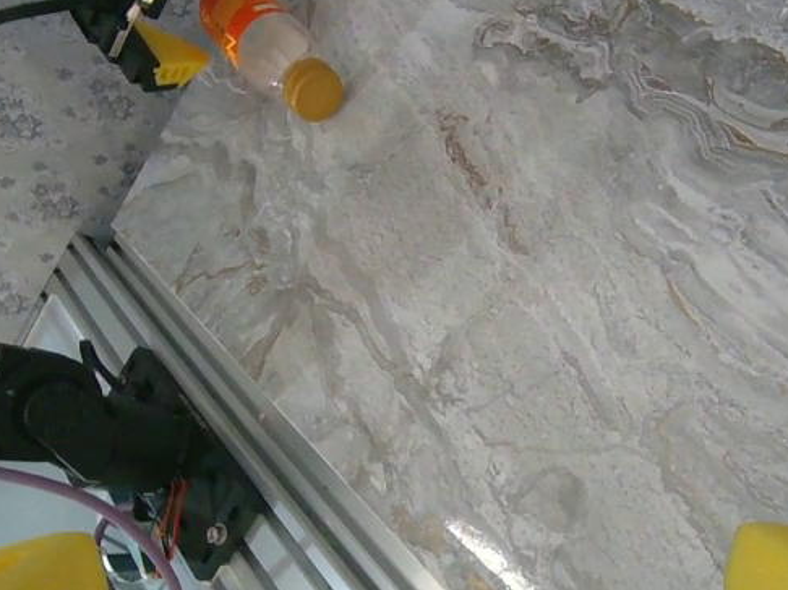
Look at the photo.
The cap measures 1.6 inches across.
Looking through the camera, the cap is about 17.0 inches away.
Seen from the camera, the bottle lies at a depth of 17.6 inches.
